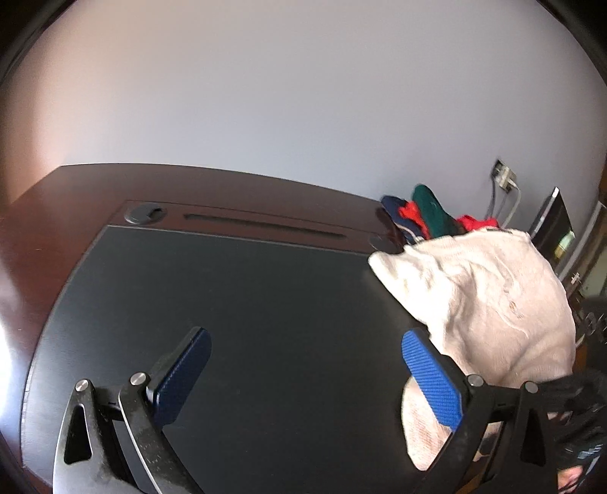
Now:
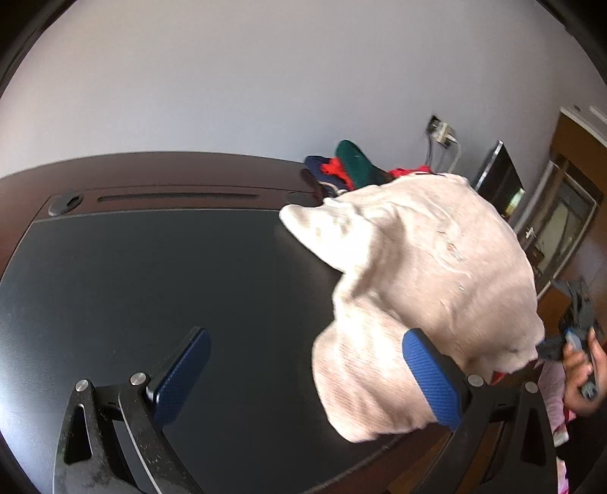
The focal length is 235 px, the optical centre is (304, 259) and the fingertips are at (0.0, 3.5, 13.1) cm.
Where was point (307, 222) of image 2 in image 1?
[395, 272]
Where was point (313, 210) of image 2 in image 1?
[398, 259]
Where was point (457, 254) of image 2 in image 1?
[517, 312]
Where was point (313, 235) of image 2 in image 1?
[400, 286]
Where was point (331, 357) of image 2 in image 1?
[421, 401]
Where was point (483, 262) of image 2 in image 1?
[538, 321]
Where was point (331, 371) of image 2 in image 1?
[419, 413]
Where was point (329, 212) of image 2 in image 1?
[415, 264]
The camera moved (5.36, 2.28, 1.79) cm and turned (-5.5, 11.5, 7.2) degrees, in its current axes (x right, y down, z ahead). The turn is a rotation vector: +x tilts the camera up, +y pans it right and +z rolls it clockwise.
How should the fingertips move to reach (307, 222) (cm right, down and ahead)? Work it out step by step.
In image 1: (395, 272)
Lens distortion: too large to triangulate
Depth by eye: about 29.3 cm
Right of the camera = (x - centre x) * depth / focal length = (307 - 304) * 29.3 / 235 = 0.4 cm
Down from the camera = (y - centre y) * depth / focal length = (222 - 259) * 29.3 / 235 = -4.6 cm
Offset = (right, down, depth) - fingertips = (0.4, -4.6, 29.3) - (0.0, 3.5, 13.1) = (0.4, -8.1, 16.2) cm
Would the fingertips close on that exact spot? no
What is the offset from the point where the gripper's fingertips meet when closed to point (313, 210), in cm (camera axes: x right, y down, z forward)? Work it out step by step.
In image 1: (398, 259)
Lens distortion: too large to triangulate
Depth by eye: about 31.3 cm
Right of the camera = (x - centre x) * depth / focal length = (313 - 304) * 31.3 / 235 = 1.2 cm
Down from the camera = (y - centre y) * depth / focal length = (210 - 259) * 31.3 / 235 = -6.5 cm
Offset = (right, down, depth) - fingertips = (1.2, -6.5, 31.3) - (0.0, 3.5, 13.1) = (1.2, -10.0, 18.2) cm
Would the fingertips close on that exact spot? no
